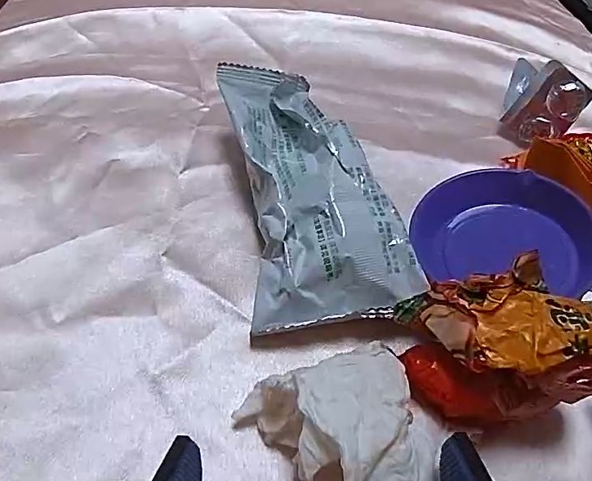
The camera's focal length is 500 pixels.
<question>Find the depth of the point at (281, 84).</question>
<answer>213 mm</answer>
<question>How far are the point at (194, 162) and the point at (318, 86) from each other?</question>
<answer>89 mm</answer>
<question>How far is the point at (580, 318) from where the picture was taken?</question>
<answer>128 mm</answer>
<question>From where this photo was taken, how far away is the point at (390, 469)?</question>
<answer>113 mm</answer>
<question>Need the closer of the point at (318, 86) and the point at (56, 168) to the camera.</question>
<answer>the point at (56, 168)</answer>
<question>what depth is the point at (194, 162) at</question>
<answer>212 mm</answer>
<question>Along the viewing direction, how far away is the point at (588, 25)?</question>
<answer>1123 mm</answer>
